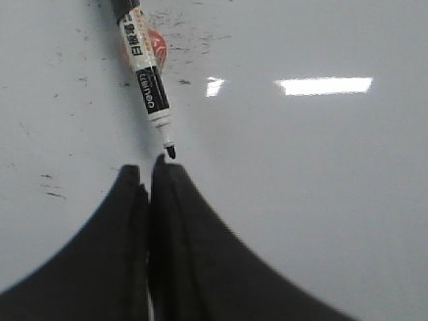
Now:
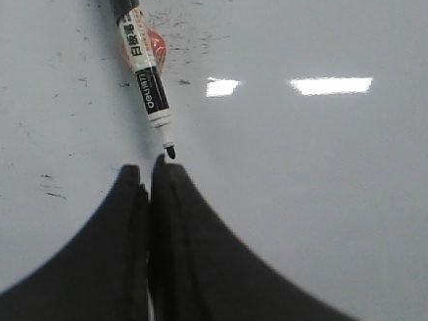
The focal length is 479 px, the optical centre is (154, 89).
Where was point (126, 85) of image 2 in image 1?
[127, 85]
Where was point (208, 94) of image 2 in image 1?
[208, 94]
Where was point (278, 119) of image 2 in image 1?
[278, 119]
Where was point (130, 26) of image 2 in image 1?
[131, 26]
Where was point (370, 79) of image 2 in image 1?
[370, 79]
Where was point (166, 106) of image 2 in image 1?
[167, 105]
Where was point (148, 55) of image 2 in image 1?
[148, 54]
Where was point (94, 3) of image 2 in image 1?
[94, 3]
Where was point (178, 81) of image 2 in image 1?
[179, 81]
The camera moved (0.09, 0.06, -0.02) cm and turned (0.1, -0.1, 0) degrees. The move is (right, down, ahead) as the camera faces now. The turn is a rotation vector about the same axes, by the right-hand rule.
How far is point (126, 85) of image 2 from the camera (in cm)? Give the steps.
In image 1: (127, 85)
Lens distortion: small
Corrected for the turn = (127, 85) rotated by (-0.1, 0.1, 0) degrees = (128, 86)
Shift in x = 128 - 126 = 2 px, too small to triangulate
Depth by eye: about 32.8 cm
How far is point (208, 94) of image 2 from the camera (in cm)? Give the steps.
In image 1: (208, 94)
Lens distortion: small
Corrected for the turn = (208, 94) rotated by (-0.1, 0.1, 0) degrees = (209, 95)
Shift in x = 209 - 208 = 1 px, too small to triangulate
Depth by eye: about 32.5 cm
